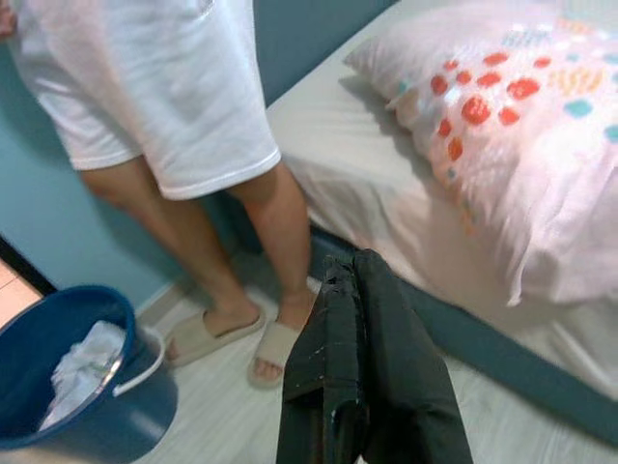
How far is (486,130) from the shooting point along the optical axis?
1.567 feet

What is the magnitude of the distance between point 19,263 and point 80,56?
480 mm

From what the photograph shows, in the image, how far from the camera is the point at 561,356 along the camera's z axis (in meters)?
0.582

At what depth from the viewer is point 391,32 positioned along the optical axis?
0.726 metres

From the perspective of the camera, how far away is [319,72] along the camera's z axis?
970 millimetres

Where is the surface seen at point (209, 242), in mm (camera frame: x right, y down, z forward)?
(-222, 21, 833)

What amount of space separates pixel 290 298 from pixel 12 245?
21.94 inches

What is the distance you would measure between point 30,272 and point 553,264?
35.34 inches

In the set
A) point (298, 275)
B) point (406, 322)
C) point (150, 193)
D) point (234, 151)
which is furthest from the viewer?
point (298, 275)

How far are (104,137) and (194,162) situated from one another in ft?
0.599

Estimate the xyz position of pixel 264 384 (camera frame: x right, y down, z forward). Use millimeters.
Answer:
(-113, 341, 881)

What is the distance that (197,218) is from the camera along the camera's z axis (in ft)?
2.610

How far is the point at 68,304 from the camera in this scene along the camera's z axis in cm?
79.5

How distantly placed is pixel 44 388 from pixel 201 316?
34.5cm

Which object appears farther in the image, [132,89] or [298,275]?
[298,275]

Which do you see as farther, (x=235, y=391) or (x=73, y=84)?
(x=235, y=391)

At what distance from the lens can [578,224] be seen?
40.0cm

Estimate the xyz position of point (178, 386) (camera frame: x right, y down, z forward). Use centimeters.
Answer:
(-31.6, 35.8, 91.0)

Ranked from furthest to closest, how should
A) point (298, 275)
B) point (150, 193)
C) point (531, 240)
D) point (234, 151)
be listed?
point (298, 275), point (150, 193), point (234, 151), point (531, 240)

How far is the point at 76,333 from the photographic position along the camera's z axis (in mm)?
828

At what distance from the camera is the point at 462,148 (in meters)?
0.504

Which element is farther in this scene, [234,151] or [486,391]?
[486,391]

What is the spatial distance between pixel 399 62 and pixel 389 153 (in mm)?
151
